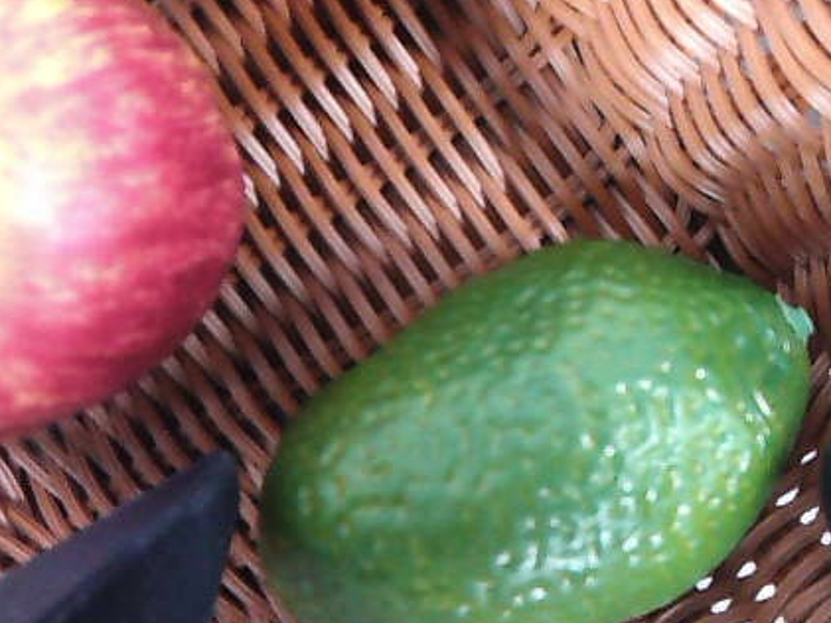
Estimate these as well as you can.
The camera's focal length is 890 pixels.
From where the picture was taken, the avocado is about 4.5 in away.
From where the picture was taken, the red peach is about 4.3 in away.
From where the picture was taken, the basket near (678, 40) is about 5.4 in away.
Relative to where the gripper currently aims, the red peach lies 2.3 in left and 1.6 in up.
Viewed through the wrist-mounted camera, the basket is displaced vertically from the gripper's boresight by 2.1 in up.
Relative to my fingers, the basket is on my right.
